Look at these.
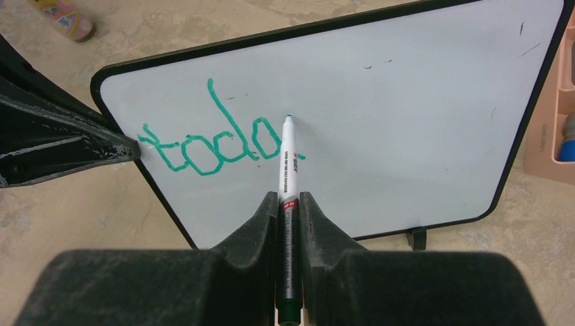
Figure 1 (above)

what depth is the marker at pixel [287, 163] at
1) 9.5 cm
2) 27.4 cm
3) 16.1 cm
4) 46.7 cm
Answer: 3
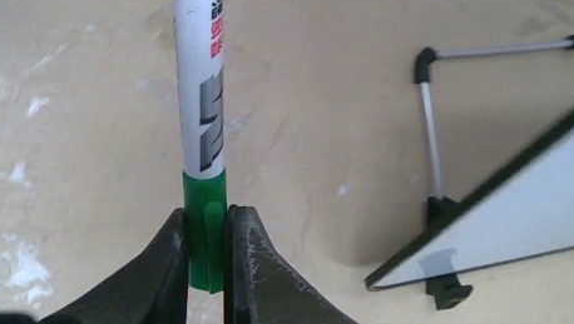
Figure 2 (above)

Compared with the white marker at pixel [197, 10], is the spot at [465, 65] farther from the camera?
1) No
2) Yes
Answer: 2
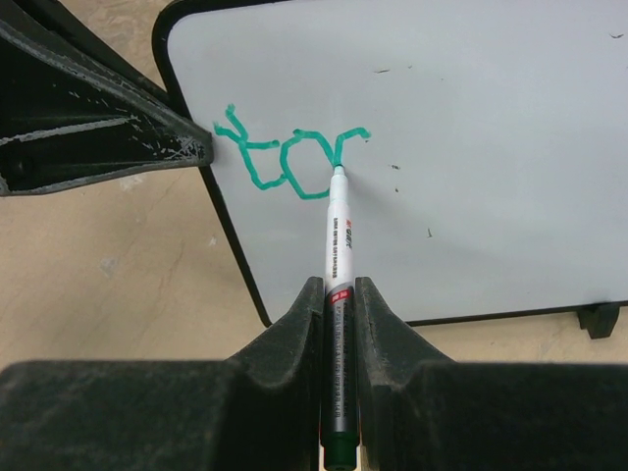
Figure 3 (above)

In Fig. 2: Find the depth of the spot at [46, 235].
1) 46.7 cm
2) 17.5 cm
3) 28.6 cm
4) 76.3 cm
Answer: 3
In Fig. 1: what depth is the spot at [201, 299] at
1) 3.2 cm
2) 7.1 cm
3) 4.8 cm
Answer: 1
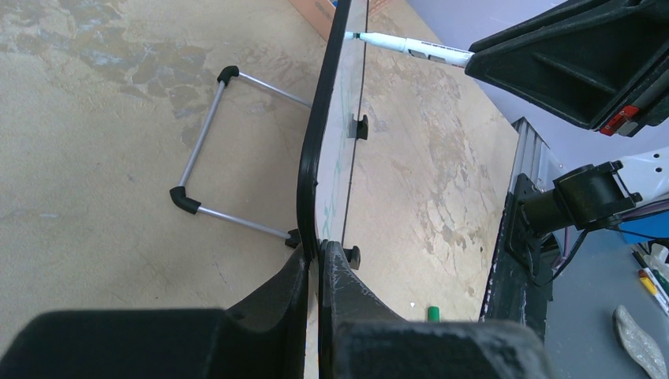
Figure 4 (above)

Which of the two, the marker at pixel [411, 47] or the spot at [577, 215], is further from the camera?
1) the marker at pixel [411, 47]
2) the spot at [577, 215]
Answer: 2
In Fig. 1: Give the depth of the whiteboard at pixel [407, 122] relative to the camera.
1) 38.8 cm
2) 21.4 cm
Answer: 2
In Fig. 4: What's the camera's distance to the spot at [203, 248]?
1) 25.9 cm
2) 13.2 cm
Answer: 1
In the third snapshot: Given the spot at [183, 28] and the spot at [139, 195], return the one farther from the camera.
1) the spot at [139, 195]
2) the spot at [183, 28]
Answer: 1
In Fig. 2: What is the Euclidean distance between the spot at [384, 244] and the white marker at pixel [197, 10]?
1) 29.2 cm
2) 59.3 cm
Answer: 1
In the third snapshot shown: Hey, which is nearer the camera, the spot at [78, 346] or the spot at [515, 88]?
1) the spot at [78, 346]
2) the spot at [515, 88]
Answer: 2
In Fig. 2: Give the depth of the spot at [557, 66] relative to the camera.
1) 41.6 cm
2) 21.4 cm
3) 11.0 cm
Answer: 1
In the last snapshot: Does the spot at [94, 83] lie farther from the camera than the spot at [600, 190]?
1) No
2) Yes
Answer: 1
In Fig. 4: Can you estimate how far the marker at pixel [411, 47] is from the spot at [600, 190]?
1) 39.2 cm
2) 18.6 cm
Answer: 1
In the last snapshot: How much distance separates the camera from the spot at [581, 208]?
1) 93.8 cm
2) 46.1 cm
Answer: 2
